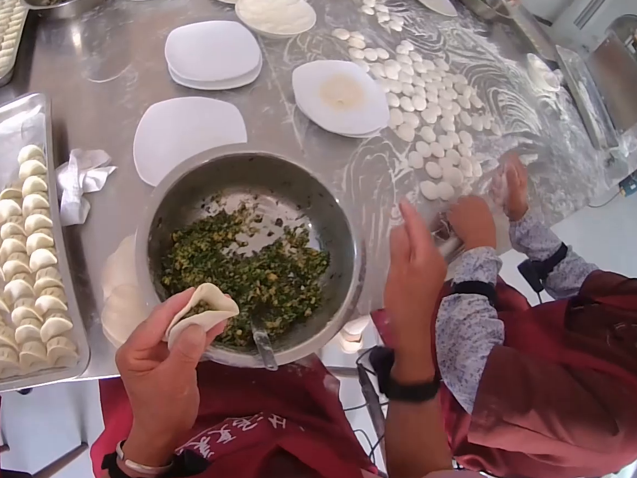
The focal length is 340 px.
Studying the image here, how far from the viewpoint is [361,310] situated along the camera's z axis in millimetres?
516

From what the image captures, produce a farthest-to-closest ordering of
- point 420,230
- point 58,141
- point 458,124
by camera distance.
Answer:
point 458,124 > point 58,141 > point 420,230

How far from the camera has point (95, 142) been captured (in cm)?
46.7

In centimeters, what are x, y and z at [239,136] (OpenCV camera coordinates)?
(-12.6, -16.4, 51.4)

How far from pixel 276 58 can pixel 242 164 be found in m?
0.316

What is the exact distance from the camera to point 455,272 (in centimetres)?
50.1

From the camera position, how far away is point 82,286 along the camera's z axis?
414 millimetres

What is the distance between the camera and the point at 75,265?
16.79 inches

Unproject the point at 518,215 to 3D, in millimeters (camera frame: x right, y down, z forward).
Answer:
(391, -34, 572)

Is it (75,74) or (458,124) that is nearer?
(75,74)

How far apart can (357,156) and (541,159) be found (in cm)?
68.1

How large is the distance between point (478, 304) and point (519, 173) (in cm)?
28.7

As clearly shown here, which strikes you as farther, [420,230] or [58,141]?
[58,141]

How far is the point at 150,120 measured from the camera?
0.473 metres

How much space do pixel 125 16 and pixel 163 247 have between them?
0.608m

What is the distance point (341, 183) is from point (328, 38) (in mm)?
397

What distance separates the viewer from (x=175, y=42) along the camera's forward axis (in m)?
0.533

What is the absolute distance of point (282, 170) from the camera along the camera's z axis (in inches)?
18.95

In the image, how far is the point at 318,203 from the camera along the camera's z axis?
0.491m

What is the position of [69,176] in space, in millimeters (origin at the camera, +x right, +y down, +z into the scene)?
(-349, -82, 375)

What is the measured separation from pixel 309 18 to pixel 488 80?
0.622 metres

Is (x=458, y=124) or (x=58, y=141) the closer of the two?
(x=58, y=141)

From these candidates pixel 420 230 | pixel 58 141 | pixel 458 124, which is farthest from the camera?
pixel 458 124
